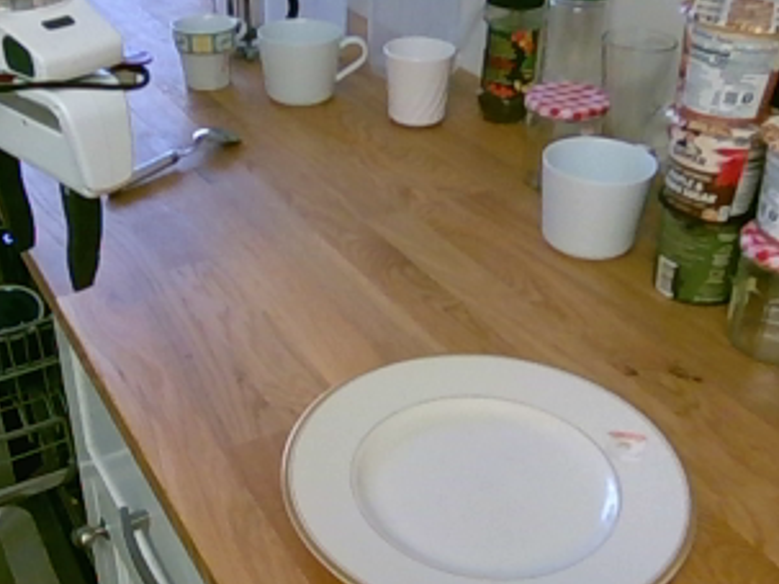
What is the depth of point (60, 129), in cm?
67.0
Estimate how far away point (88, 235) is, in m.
0.737
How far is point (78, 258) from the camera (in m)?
0.742
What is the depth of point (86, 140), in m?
0.653
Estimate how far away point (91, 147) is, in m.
0.657
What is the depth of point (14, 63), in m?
0.647
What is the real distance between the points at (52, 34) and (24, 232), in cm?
21.3
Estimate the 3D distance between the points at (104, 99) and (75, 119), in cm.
2.5
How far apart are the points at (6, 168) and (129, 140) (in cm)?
15.2
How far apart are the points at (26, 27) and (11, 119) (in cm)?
9.1
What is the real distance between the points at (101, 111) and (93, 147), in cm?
2.4
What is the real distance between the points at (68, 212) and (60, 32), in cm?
13.3
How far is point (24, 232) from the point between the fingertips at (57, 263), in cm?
4.3
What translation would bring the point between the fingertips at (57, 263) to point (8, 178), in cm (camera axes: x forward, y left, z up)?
-1.4, 3.4, 6.5
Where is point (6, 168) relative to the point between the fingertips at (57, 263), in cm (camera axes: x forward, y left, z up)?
-1.9, 3.5, 7.3
